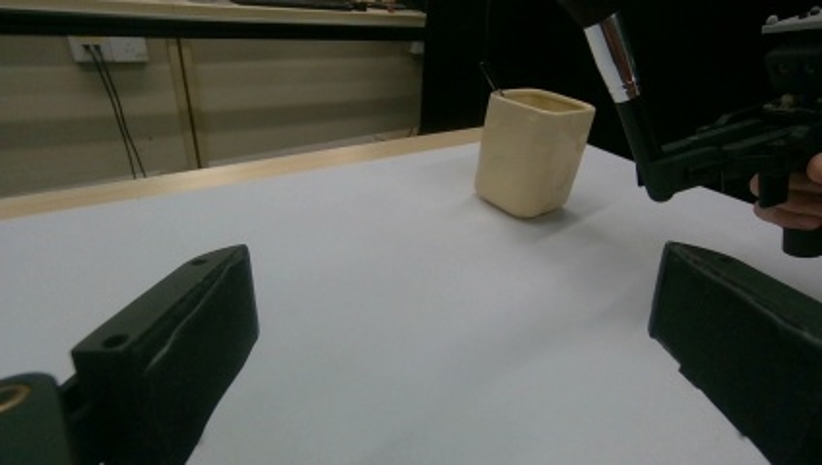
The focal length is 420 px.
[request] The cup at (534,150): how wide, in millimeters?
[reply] Roughly 98 millimeters.
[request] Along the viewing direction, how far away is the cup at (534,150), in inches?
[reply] It's about 14.8 inches away.
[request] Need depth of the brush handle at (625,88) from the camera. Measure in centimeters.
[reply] 25.4 centimeters.
